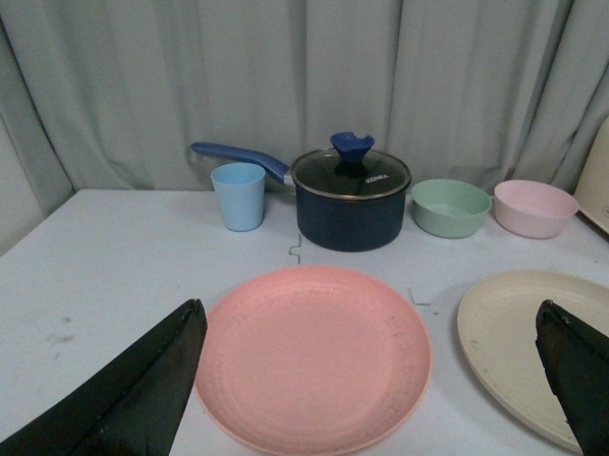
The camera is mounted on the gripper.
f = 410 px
Need the vertical delta between the gripper's pointing axis and the pink plate near (311, 359) in tool coordinates. Give it in millimeters.

down by 257

Lateral offset, tool tip to the pink plate near (311, 359)? Give it in millimeters.

left by 23

Compute the distance along the gripper's forward axis from the finger tips to the pink plate near (311, 359). Give it in millimeters. Number only.

204

